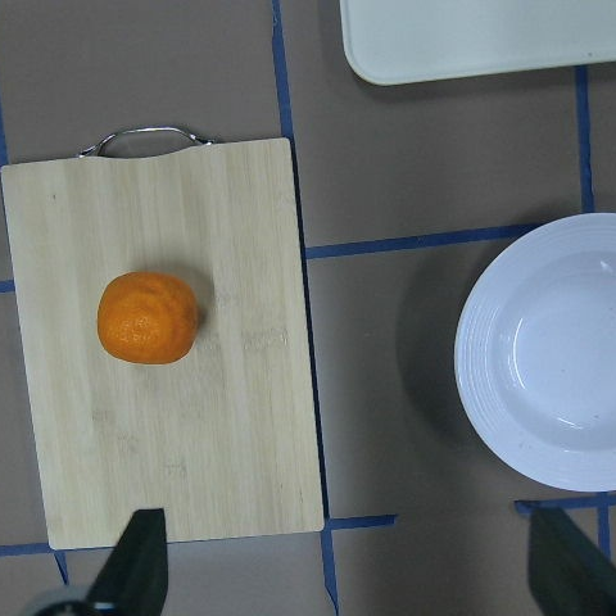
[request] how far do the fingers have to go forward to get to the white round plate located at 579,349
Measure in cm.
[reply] 33.6 centimetres or so.
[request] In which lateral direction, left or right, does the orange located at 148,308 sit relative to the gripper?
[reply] Looks like left.
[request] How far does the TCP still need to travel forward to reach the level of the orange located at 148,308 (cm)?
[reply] 28.0 centimetres in the pointing direction.
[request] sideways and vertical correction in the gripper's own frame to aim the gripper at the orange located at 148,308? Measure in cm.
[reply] Go 12.1 centimetres to the left and 2.9 centimetres up.
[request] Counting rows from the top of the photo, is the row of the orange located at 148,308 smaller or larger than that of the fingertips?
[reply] The row number is smaller for the orange located at 148,308.
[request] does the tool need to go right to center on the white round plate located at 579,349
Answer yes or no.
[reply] yes
